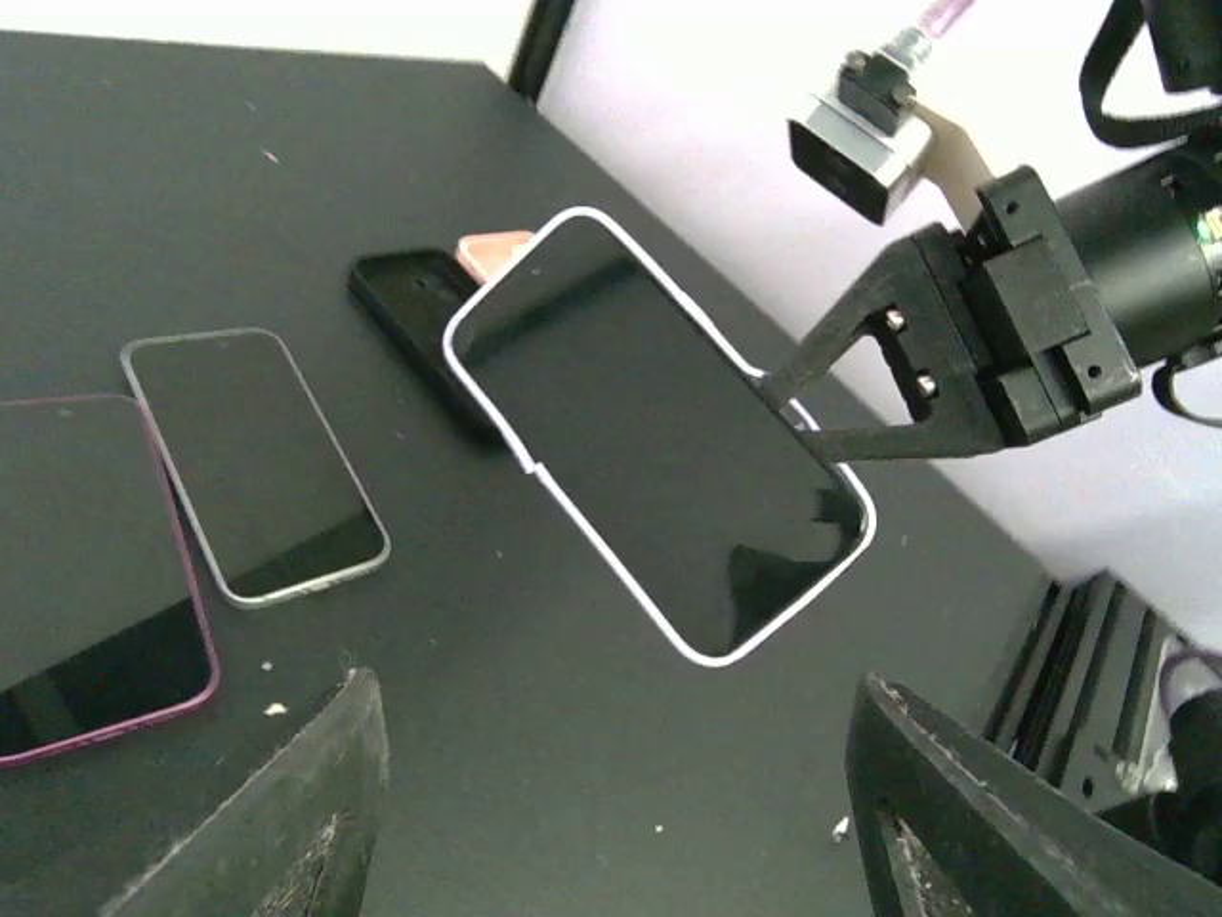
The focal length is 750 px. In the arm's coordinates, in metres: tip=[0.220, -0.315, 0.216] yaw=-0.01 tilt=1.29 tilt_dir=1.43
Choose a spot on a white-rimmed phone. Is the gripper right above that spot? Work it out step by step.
White-rimmed phone: at (613, 386)
Going straight down, the gripper lands: below the image
Offset right in the image: about 0.023 m
Offset up in the image: about 0.147 m
Image right, in the arm's axes = (cos(yaw), sin(yaw)) = (cos(-0.01), sin(-0.01)) = (1.000, -0.010)
Image up, in the arm's axes = (-sin(yaw), cos(yaw)) = (0.010, 1.000)
Move = offset right * image right + offset up * image up = 0.023 * (1.000, -0.010) + 0.147 * (0.010, 1.000) = (0.024, 0.147) m
New position = tip + move = (0.220, -0.315) + (0.024, 0.147) = (0.244, -0.168) m
Distance to move = sqrt(0.024^2 + 0.147^2) = 0.149 m
Lined up (within 0.02 m)? 0.149 >= 0.02, so no
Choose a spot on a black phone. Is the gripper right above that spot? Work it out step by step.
Black phone: at (413, 291)
Going straight down, the gripper lands: below the image
Offset right in the image: about -0.055 m
Offset up in the image: about 0.361 m
Image right, in the arm's axes = (cos(yaw), sin(yaw)) = (cos(-0.01), sin(-0.01)) = (1.000, -0.010)
Image up, in the arm's axes = (-sin(yaw), cos(yaw)) = (0.010, 1.000)
Move = offset right * image right + offset up * image up = -0.055 * (1.000, -0.010) + 0.361 * (0.010, 1.000) = (-0.051, 0.362) m
New position = tip + move = (0.220, -0.315) + (-0.051, 0.362) = (0.169, 0.047) m
Distance to move = sqrt((-0.051)^2 + 0.362^2) = 0.366 m
Lined up (within 0.02 m)? 0.366 >= 0.02, so no
